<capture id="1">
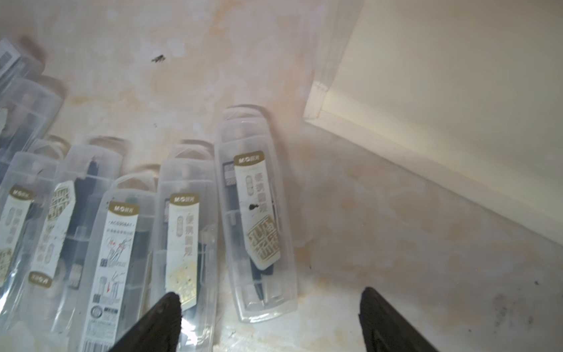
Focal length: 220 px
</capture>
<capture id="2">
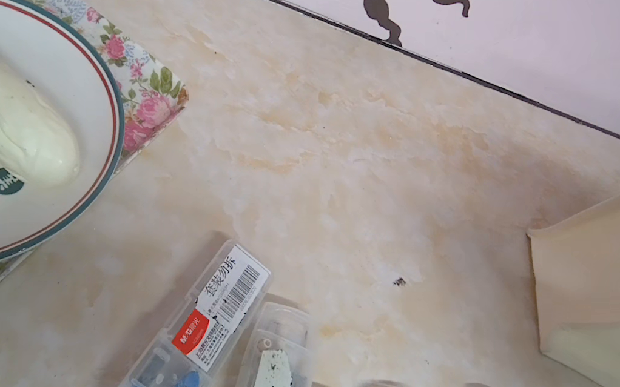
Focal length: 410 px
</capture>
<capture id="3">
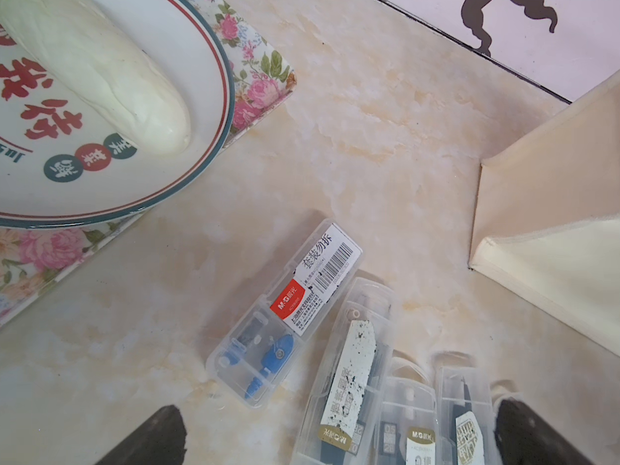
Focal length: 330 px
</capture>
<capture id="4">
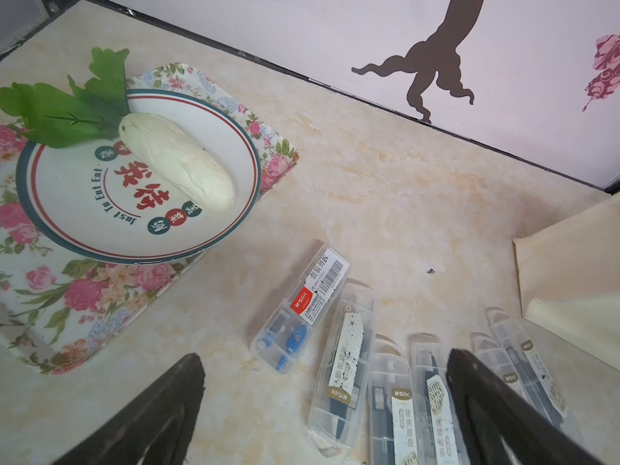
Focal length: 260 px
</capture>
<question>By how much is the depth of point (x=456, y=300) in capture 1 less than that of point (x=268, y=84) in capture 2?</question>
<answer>240 millimeters</answer>
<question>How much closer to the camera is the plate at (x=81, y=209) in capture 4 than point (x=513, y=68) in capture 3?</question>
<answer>241 millimeters</answer>
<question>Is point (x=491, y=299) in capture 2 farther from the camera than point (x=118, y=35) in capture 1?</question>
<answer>Yes</answer>
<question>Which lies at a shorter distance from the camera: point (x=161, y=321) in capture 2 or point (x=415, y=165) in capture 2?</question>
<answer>Point (x=161, y=321) in capture 2</answer>
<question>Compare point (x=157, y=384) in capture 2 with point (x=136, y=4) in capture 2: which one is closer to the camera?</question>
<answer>Point (x=157, y=384) in capture 2</answer>
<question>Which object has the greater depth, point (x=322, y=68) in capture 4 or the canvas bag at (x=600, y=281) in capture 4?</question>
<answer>Point (x=322, y=68) in capture 4</answer>
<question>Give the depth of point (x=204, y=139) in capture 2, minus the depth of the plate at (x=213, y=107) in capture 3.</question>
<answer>79 millimeters</answer>
